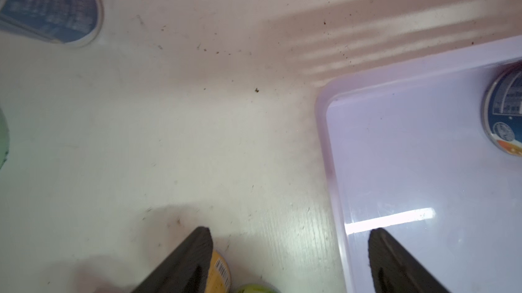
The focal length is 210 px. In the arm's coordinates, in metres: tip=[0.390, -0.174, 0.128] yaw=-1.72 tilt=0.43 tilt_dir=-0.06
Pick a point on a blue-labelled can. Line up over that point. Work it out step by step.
Blue-labelled can: at (47, 6)
Spot straight below the gripper: (292, 169)
Offset right in the image ~ -0.190 m
Offset up in the image ~ 0.131 m
Image right, in the arm's axes = (cos(yaw), sin(yaw)) = (cos(-1.72), sin(-1.72)) = (-0.149, -0.989)
Image up, in the arm's axes = (-sin(yaw), cos(yaw)) = (0.989, -0.149)
Move = offset right * image right + offset up * image up = -0.190 * (-0.149, -0.989) + 0.131 * (0.989, -0.149) = (0.158, 0.168) m
New position = tip + move = (0.390, -0.174) + (0.158, 0.168) = (0.548, -0.006) m
Length of the move = sqrt(0.158**2 + 0.168**2) = 0.231 m
Lined up to begin with (within 0.02 m)? 0.231 >= 0.02, so no
